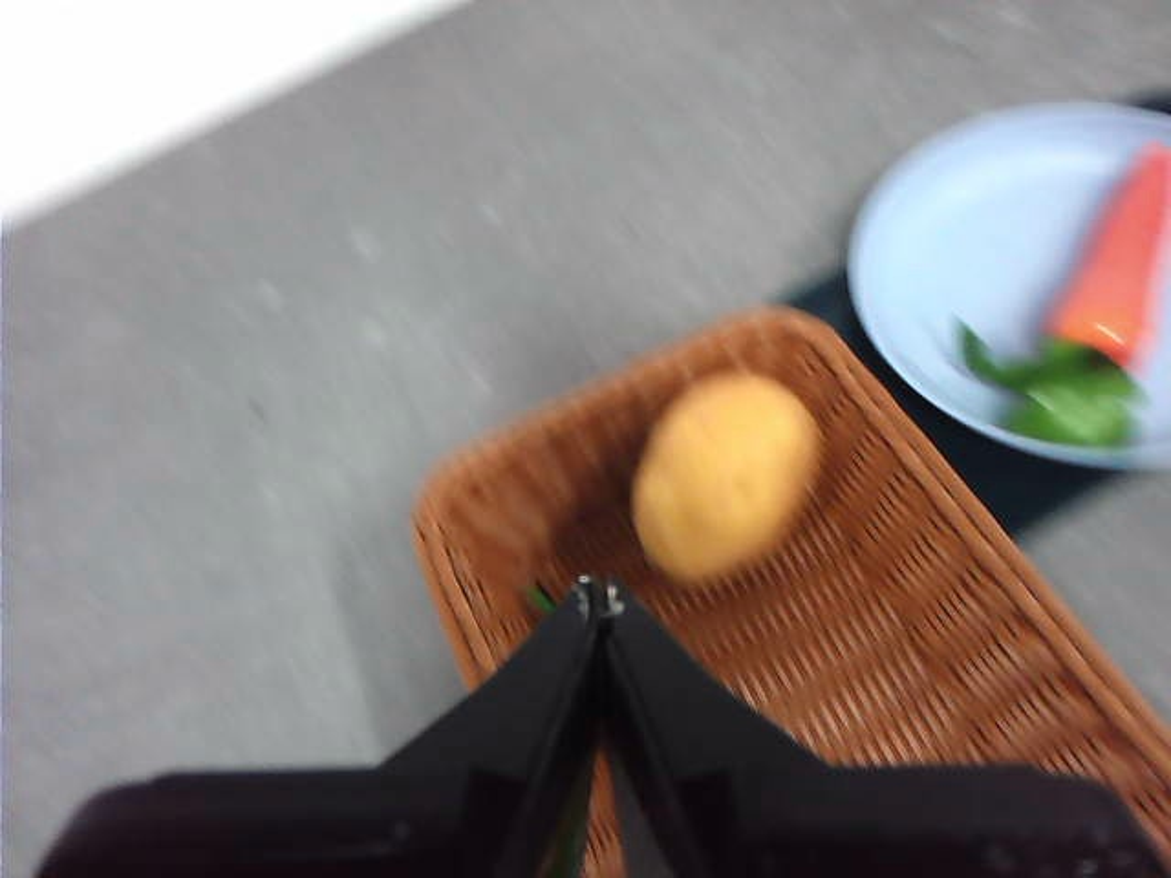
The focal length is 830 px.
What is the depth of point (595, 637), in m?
0.111
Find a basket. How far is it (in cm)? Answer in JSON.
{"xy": [897, 631], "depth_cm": 33.9}
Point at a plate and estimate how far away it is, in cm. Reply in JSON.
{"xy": [970, 233], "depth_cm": 43.4}
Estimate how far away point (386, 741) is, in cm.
36.9
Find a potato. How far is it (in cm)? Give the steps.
Pixel: (725, 474)
Opposite edges: (662, 568), (780, 385)
Span in pixels = sqrt((780 - 662)^2 + (568 - 385)^2) = 218 px
Actual span: about 8.9 cm
Distance from the camera = focal length * actual span / span in pixels = 830 * 8.9 / 218 = 33.9 cm
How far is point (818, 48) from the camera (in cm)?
52.8
